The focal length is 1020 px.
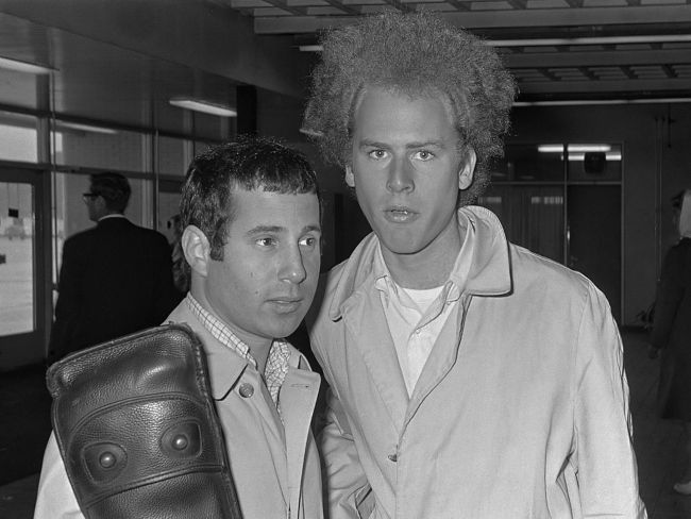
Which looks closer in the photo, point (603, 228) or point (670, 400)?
point (670, 400)

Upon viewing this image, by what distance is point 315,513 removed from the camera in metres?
1.61

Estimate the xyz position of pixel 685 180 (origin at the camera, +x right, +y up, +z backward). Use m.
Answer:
(5.20, 1.21, -15.67)

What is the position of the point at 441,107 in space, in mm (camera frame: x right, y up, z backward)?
(182, 286, -1935)

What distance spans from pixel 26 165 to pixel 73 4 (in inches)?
196

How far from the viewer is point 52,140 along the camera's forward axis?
452 inches

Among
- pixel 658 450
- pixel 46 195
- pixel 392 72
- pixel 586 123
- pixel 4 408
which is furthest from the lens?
pixel 586 123

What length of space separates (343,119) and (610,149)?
48.8 ft

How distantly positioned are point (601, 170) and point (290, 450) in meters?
15.5

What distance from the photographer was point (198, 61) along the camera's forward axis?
828 centimetres

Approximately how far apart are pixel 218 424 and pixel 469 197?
1140 mm

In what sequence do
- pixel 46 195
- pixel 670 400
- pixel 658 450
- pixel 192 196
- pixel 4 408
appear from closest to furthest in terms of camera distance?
pixel 192 196 → pixel 670 400 → pixel 658 450 → pixel 4 408 → pixel 46 195

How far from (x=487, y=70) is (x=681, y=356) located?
475 centimetres

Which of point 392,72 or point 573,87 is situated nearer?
point 392,72

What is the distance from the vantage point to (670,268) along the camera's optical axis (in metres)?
6.25

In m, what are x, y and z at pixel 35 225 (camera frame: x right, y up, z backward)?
(-3.49, 0.38, -11.52)

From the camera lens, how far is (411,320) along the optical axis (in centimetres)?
204

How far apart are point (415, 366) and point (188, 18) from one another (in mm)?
6467

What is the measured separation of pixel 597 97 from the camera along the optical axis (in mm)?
12508

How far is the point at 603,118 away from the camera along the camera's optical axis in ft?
53.5

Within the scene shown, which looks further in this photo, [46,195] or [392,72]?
[46,195]

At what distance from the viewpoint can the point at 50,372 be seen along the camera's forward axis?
1166 mm

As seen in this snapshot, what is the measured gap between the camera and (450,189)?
1.89m
